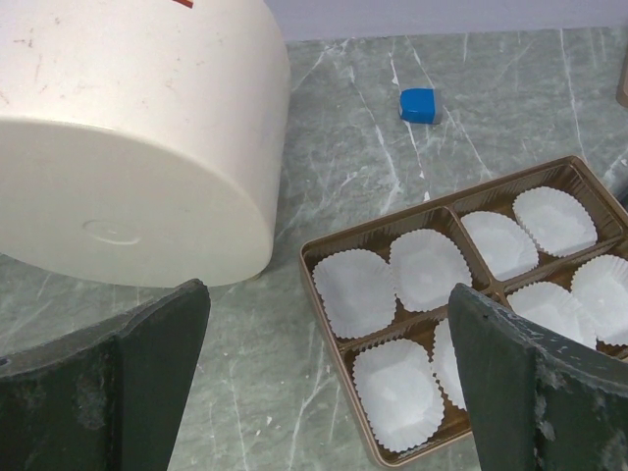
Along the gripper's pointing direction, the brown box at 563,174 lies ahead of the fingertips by 268 mm.
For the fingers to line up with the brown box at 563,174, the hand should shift 244 mm to the right.
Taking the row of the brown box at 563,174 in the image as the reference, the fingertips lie below it.
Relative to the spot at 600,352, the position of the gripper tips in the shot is higher.
